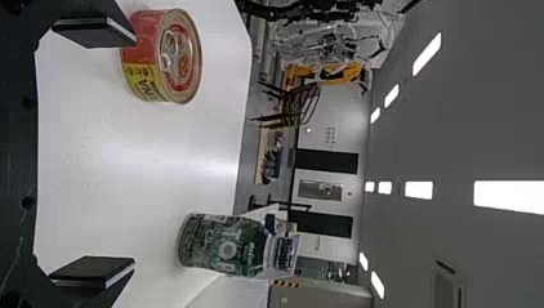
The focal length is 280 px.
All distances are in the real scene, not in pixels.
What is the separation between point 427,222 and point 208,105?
16.090 ft

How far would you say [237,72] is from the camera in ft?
1.639

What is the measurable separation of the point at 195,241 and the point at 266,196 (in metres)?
5.189

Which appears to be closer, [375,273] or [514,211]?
[514,211]

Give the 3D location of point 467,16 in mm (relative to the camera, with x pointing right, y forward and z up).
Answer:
(2749, 3875, 1946)

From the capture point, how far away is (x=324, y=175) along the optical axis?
10.242 meters

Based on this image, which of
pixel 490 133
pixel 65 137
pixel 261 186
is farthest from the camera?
pixel 261 186

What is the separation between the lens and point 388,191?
6.978 meters

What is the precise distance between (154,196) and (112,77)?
0.121 metres

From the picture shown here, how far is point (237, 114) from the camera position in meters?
0.522

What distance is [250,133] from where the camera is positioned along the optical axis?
4.003 meters

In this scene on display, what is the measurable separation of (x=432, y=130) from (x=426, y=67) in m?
1.420

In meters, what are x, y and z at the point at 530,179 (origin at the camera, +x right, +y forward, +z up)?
(2.176, 2.327, -0.218)

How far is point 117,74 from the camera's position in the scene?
0.214 m

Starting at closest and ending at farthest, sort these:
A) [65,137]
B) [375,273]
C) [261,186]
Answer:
1. [65,137]
2. [261,186]
3. [375,273]

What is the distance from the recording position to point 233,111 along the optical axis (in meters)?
0.504

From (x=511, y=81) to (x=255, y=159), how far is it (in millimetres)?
3222

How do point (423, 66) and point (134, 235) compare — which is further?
point (423, 66)

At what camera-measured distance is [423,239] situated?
176.57 inches

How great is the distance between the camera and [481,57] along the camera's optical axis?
11.042ft

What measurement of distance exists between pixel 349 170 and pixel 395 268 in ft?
15.298

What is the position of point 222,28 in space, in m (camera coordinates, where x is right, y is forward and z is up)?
(-0.074, 0.413, 0.187)

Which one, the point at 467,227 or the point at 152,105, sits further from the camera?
the point at 467,227
